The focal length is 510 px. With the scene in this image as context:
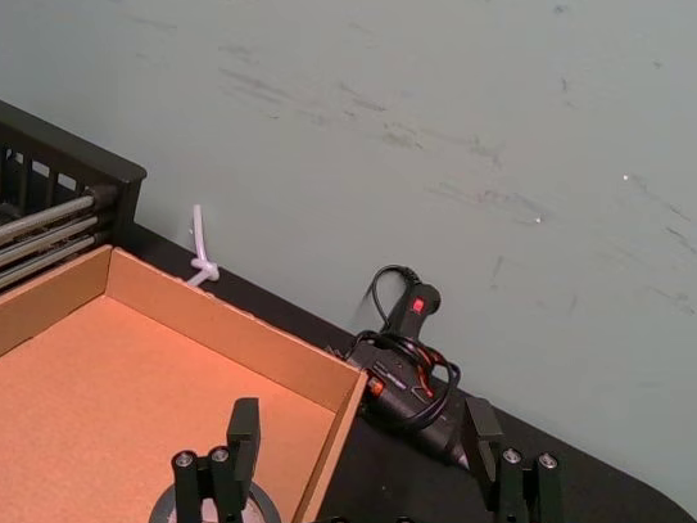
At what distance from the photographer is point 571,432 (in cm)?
42.2

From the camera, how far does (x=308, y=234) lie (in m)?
0.427

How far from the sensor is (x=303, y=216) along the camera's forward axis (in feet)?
1.389

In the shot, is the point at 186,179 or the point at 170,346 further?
the point at 186,179

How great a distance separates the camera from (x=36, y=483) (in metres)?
0.233

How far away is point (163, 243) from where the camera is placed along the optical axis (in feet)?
1.480

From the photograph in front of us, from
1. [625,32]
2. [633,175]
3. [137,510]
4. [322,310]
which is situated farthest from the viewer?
[322,310]

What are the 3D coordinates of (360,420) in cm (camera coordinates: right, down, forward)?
(0.8, 11.0, 34.7)

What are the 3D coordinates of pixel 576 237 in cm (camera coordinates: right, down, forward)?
(16.7, -1.8, 36.9)

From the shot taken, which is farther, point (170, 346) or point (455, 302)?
point (455, 302)

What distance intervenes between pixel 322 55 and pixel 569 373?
0.314 m

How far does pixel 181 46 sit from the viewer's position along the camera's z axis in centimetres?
40.2

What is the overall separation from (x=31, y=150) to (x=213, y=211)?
145mm

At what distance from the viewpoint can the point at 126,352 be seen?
323 millimetres

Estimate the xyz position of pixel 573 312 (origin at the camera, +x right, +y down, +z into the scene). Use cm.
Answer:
(17.3, 4.0, 38.9)

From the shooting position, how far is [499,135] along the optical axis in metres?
0.360

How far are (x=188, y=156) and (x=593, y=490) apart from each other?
416 millimetres

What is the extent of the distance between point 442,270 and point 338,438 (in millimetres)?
180

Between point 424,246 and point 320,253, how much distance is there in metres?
0.089

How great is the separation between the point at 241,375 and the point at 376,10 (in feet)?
0.887

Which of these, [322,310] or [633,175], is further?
[322,310]

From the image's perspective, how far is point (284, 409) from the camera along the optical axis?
33.0cm

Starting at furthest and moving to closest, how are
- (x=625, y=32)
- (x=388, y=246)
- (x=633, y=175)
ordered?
1. (x=388, y=246)
2. (x=633, y=175)
3. (x=625, y=32)
